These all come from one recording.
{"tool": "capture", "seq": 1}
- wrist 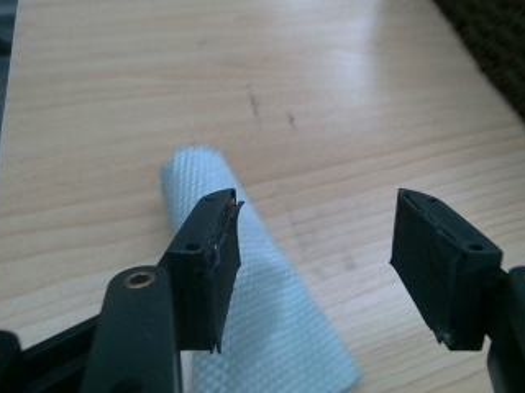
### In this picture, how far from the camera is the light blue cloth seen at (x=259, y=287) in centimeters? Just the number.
14.3

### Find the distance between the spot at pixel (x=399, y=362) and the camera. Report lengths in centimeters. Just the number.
15.2

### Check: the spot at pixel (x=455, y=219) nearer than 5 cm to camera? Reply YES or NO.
NO

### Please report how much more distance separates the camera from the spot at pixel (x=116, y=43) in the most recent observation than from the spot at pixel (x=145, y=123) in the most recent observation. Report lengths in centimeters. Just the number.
4.2

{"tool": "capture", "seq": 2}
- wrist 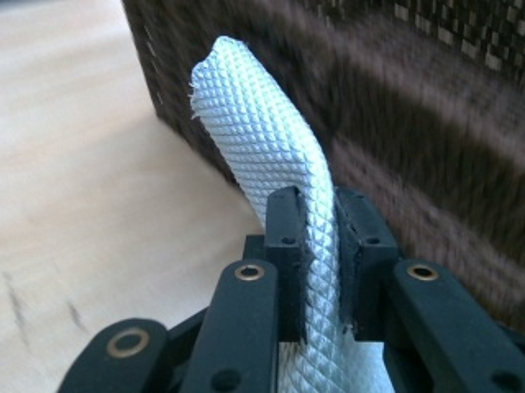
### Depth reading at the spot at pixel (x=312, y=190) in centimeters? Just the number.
9.5

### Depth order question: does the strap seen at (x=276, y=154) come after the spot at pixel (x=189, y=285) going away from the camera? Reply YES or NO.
NO

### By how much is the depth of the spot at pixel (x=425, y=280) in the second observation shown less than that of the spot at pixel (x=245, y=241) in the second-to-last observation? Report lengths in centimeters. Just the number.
8.8

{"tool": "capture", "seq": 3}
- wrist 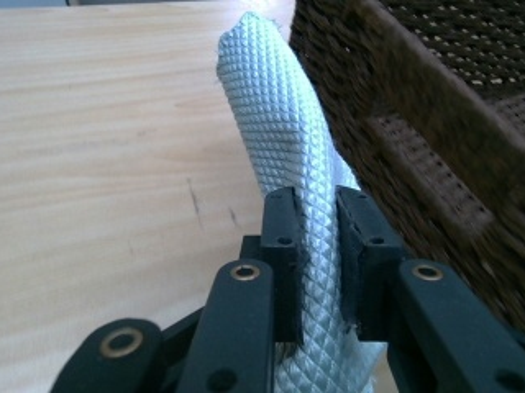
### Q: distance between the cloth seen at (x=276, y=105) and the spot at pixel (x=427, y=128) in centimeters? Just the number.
6.8

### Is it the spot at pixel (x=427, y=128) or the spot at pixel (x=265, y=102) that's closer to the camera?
spot at pixel (x=265, y=102)

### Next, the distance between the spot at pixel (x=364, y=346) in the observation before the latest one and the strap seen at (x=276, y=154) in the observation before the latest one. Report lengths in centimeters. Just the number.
5.6

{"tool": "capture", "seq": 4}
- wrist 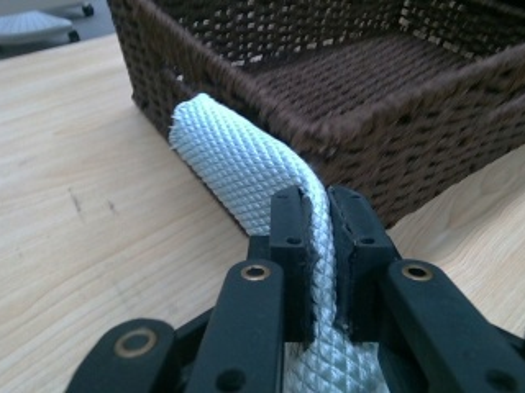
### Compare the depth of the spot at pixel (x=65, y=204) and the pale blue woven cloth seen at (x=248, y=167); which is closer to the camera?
pale blue woven cloth seen at (x=248, y=167)

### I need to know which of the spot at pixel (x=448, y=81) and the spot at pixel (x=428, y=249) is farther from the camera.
spot at pixel (x=428, y=249)

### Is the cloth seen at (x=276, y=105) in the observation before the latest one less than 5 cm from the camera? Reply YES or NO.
NO

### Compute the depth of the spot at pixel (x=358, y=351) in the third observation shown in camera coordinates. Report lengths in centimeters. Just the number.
8.6

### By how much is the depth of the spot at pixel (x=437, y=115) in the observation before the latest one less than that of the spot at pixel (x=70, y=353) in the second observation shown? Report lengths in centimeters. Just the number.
2.2

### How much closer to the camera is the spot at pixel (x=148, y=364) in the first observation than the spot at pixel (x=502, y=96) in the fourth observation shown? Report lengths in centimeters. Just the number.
16.7

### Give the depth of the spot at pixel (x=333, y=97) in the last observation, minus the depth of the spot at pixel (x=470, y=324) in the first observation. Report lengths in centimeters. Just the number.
28.7

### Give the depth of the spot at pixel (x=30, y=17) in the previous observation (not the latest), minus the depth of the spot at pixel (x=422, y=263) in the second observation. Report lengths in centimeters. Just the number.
27.8

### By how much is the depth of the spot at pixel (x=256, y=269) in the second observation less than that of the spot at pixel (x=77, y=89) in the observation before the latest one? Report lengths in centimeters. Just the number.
21.9

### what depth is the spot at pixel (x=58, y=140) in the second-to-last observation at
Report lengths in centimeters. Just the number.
25.4

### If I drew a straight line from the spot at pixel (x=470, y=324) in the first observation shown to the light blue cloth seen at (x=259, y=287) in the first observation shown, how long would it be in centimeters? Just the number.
8.4

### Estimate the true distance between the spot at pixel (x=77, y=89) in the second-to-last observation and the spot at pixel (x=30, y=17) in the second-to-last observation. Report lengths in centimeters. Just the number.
12.8

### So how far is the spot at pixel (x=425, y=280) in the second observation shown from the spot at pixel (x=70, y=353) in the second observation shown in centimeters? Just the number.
15.7

